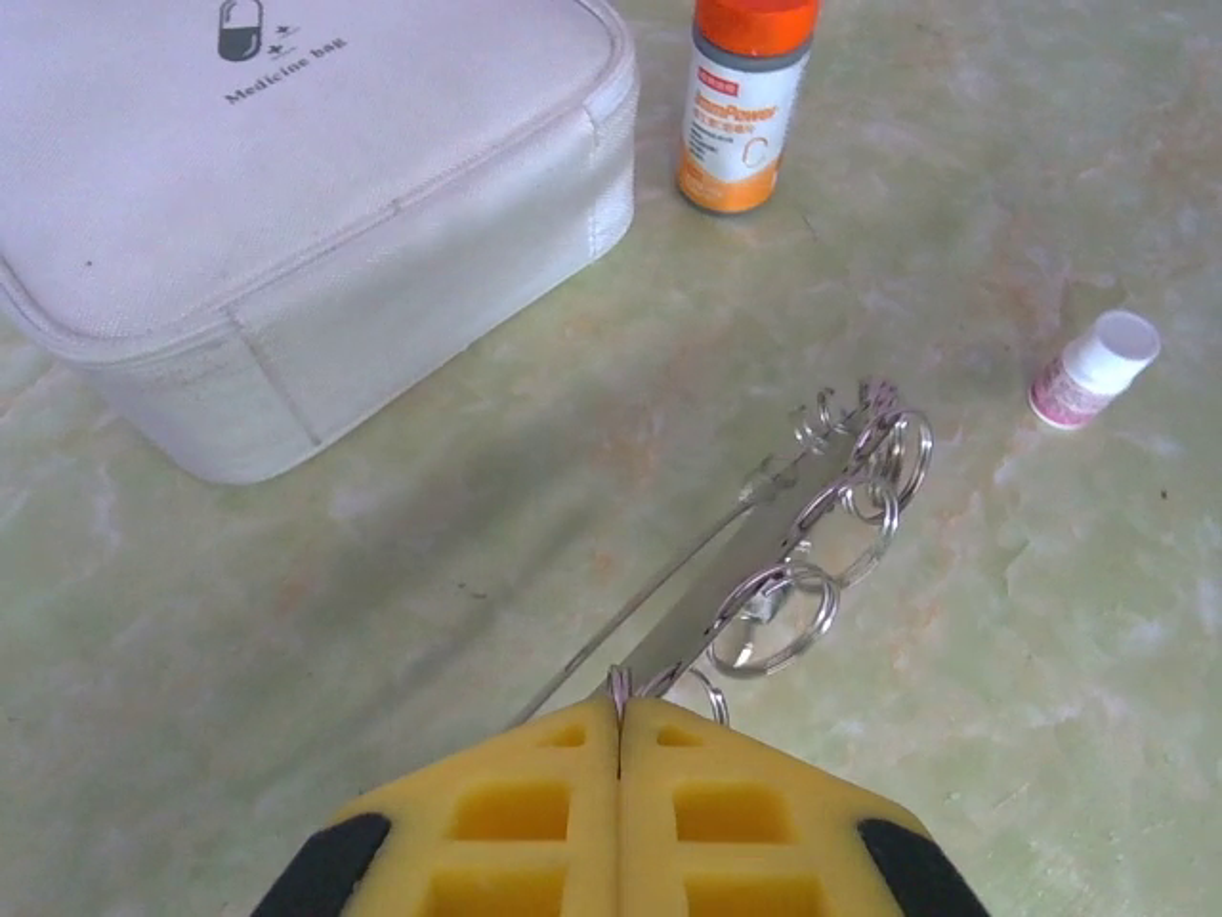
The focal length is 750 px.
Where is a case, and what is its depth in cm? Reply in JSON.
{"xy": [273, 205], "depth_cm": 26.2}
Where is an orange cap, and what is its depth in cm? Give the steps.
Position in the image: (745, 27)
Opposite edges: (697, 28), (812, 28)
Apparent size = 812 - 697 = 115 px
True size ≈ 4.7 cm
Distance = focal length · true size / apparent size = 750 · 4.7 / 115 = 30.7 cm
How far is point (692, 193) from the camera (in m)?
0.382
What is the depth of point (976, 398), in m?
0.339
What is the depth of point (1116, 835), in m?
0.255
